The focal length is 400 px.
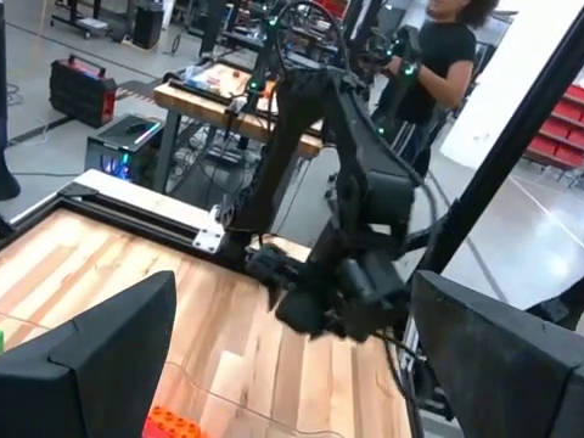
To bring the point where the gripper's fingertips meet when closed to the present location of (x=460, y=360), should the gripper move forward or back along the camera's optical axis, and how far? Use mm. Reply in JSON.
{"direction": "back", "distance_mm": 22}

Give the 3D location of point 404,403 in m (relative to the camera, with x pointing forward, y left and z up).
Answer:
(0.664, -0.185, -0.306)

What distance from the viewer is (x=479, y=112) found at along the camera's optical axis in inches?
196.86

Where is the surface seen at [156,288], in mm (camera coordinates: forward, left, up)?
(88, 31, -16)

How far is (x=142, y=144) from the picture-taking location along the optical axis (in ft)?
6.361

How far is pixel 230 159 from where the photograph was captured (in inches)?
112.80

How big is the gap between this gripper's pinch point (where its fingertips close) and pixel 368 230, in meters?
0.312

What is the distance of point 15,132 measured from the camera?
2.653 m

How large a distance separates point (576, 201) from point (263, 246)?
20.776ft

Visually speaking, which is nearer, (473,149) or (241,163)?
(241,163)

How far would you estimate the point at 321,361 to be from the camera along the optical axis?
0.677m

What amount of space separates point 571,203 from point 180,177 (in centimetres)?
535.5

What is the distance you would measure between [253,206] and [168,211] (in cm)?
26.2

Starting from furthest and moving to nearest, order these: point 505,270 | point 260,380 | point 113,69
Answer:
point 113,69
point 505,270
point 260,380

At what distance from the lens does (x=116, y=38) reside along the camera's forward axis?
198.15 inches

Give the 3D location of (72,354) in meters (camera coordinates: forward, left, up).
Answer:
(0.059, 0.034, -0.021)

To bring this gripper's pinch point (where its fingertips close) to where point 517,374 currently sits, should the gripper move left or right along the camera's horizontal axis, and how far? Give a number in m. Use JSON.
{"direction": "right", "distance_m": 0.038}

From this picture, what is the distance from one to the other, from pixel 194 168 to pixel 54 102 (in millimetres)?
1555

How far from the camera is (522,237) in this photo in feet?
14.016

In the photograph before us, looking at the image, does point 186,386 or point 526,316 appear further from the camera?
point 186,386

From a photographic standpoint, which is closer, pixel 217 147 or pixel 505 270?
pixel 217 147

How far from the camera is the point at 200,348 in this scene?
24.01 inches

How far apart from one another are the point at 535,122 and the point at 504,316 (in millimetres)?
647

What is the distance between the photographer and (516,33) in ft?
15.100

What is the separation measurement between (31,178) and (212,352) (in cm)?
225.9

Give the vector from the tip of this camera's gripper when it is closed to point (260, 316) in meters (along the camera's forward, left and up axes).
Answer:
(0.608, 0.060, -0.159)

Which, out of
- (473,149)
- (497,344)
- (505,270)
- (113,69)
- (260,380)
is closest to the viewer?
(497,344)
